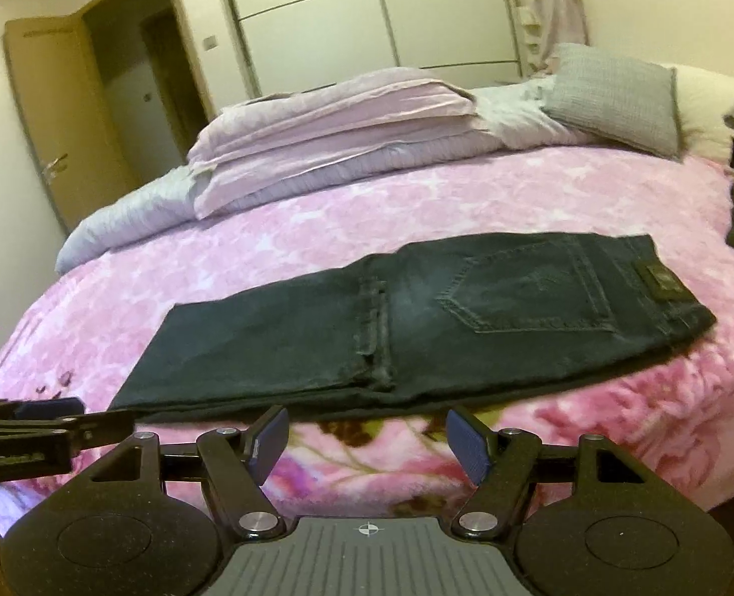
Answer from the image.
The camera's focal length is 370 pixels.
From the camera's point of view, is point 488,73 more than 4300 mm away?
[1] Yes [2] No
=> [2] No
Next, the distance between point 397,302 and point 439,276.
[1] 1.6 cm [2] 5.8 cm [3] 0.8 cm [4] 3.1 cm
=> [2] 5.8 cm
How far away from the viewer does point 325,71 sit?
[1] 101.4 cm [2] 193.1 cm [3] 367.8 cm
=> [2] 193.1 cm
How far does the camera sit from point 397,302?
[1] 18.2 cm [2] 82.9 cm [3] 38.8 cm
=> [3] 38.8 cm
